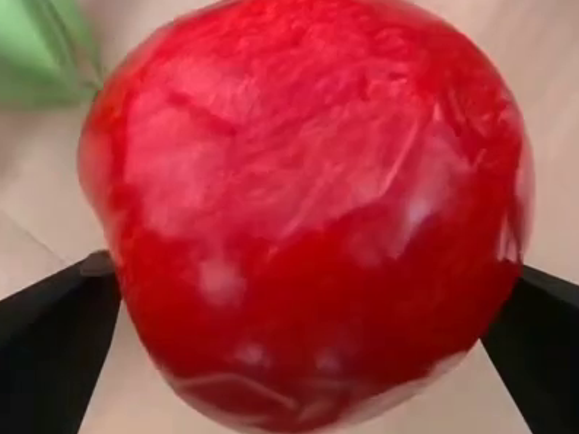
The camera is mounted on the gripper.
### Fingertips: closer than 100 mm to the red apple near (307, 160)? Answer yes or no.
Yes.

